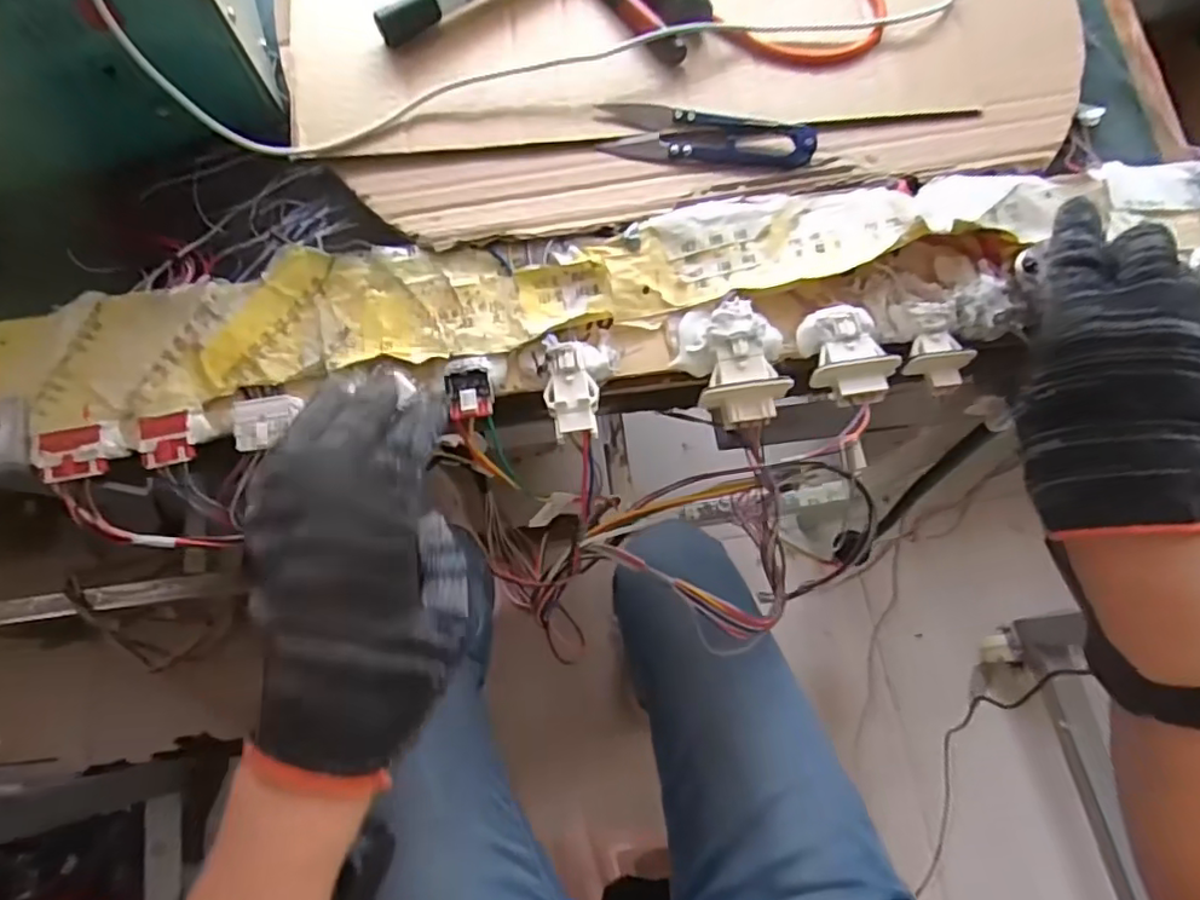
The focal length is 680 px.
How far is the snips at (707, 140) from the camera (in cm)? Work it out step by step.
Edges: (603, 117), (818, 140)
Physical span ~ 12.0 cm
Apparent span = sqrt((818 - 603)**2 + (140 - 117)**2) = 216 px
Distance from the camera = focal length * physical span / apparent span = 680 * 12.0 / 216 = 37.8 cm
